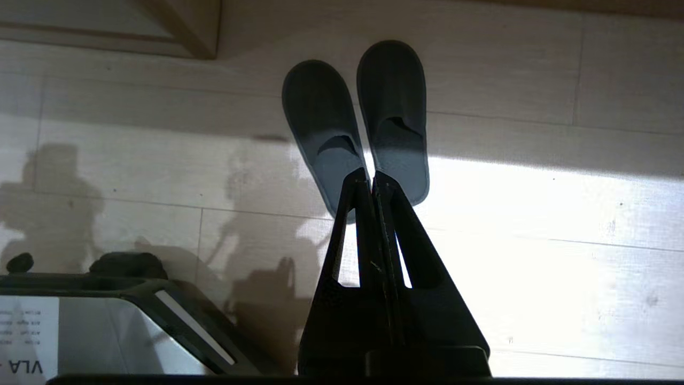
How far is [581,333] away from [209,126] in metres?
0.716

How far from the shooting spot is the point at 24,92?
0.572 meters

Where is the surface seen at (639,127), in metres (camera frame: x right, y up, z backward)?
(0.491, 0.110, -0.571)

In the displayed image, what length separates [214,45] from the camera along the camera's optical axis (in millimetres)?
554

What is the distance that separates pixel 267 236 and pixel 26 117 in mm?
451

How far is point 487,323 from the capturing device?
57.4cm

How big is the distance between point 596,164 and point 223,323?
672 millimetres

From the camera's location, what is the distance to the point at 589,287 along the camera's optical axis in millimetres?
577

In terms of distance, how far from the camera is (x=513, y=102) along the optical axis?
1.875 feet

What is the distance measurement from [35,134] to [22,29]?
16.2 cm

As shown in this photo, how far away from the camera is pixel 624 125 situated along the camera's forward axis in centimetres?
57.1

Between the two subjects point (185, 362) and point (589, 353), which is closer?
point (185, 362)

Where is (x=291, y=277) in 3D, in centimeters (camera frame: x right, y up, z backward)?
(-9.0, -14.1, -57.8)

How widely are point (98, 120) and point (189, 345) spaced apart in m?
0.444

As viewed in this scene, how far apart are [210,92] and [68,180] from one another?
11.13 inches

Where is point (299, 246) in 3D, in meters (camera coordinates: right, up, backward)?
(-0.076, -0.088, -0.577)

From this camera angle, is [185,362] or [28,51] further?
[28,51]

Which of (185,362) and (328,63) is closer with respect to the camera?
(185,362)

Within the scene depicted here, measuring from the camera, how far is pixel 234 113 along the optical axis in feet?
1.883

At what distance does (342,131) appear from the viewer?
1.648 ft

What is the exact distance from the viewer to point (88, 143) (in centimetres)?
57.4
